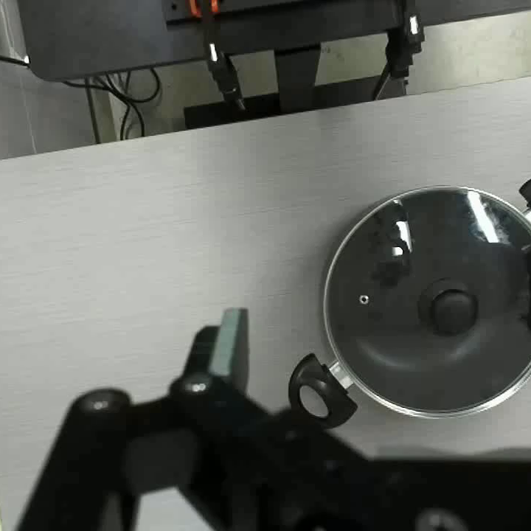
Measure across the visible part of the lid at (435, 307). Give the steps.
Real size ≈ 25.0 cm
Edges: (402, 411), (473, 190)
Size in pixels = √((473 − 402)² + (411 − 190)²) = 232 px
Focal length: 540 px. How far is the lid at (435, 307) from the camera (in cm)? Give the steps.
Distance = focal length × real size / size in pixels = 540 × 25.0 / 232 = 58.2 cm
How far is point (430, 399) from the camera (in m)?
0.59
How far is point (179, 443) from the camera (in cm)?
11.2
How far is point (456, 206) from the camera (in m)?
0.57
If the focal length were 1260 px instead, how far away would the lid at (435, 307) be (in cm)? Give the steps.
Distance = focal length × real size / size in pixels = 1260 × 25.0 / 232 = 135.8 cm
